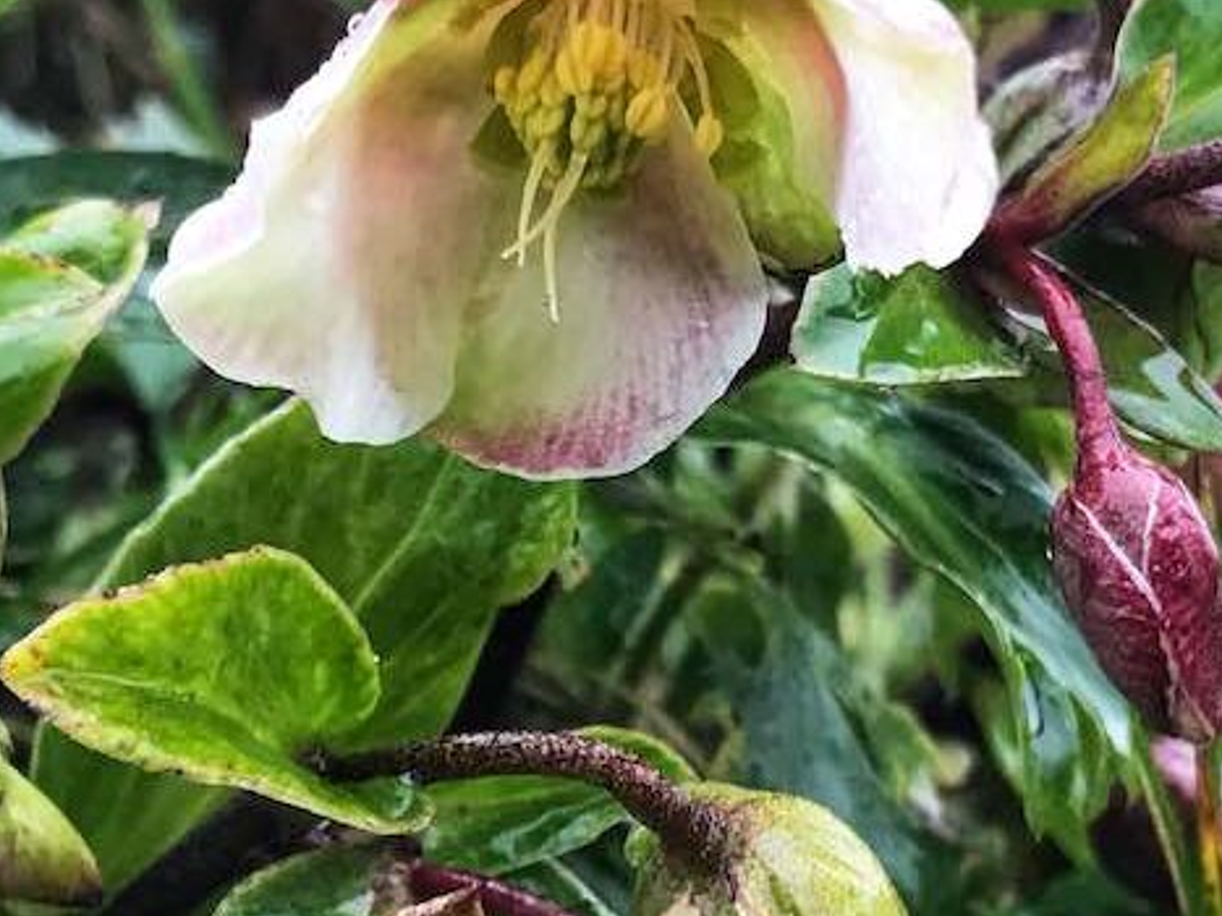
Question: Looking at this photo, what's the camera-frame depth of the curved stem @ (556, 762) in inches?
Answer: Roughly 8.3 in

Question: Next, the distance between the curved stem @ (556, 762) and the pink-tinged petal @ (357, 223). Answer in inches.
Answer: Roughly 1.7 in

